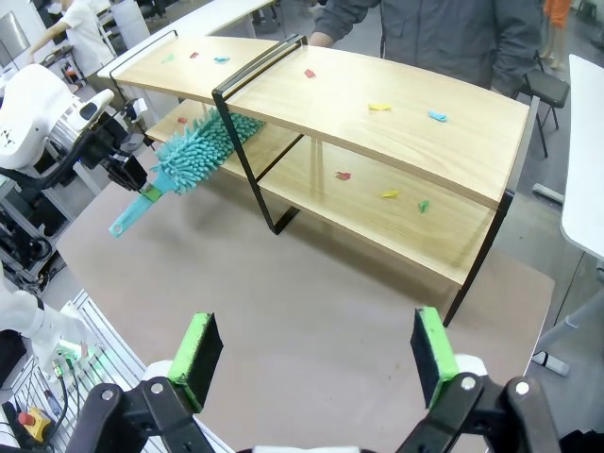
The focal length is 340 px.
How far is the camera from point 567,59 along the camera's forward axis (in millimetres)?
2102

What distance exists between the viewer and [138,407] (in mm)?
88

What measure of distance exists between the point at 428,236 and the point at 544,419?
450 millimetres

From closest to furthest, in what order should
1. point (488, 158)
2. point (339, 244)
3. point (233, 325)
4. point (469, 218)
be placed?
point (488, 158)
point (469, 218)
point (233, 325)
point (339, 244)

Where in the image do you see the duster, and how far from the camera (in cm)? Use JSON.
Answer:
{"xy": [194, 150], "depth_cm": 61.3}

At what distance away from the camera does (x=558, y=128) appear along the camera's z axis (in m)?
1.73

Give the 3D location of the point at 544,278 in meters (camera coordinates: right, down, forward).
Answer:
(0.486, 0.093, 0.561)

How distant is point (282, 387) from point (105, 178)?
2.48m

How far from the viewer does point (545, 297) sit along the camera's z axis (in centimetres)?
54.0

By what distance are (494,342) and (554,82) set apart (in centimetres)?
186.6

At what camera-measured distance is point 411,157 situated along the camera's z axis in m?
0.35

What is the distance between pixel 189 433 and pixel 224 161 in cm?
63.4

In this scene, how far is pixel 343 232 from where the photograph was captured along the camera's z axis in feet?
2.35

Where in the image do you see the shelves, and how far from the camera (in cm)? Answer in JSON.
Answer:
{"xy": [396, 114], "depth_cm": 39.3}

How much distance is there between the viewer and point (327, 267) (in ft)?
2.21

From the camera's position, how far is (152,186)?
0.57 m

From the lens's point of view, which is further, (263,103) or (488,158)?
(263,103)

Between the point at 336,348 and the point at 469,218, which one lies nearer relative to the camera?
the point at 469,218

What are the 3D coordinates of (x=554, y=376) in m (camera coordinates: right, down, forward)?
(1.011, 0.576, 1.013)
